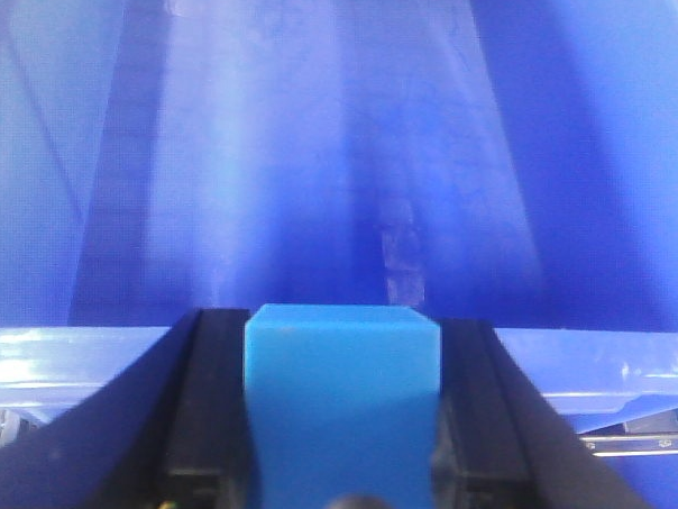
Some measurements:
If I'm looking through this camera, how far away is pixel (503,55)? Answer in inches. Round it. 18 in.
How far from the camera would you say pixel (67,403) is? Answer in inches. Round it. 6 in.
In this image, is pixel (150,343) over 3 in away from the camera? Yes.
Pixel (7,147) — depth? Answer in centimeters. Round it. 22 cm.
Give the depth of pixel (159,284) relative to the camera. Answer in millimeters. 340 mm.
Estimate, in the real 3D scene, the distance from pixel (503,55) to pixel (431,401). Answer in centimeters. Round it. 44 cm.
